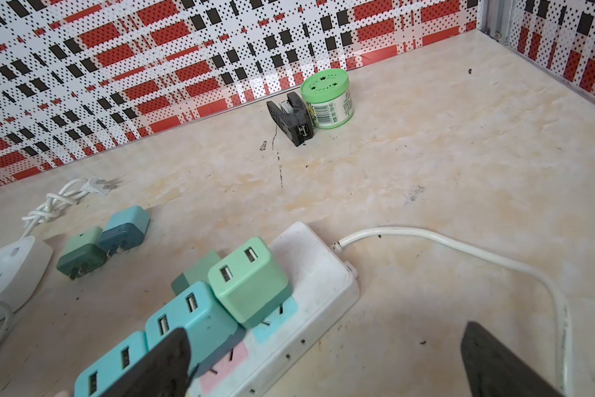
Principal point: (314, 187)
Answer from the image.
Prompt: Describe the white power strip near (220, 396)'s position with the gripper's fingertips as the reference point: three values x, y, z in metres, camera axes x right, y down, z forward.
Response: -0.063, 0.072, 0.077

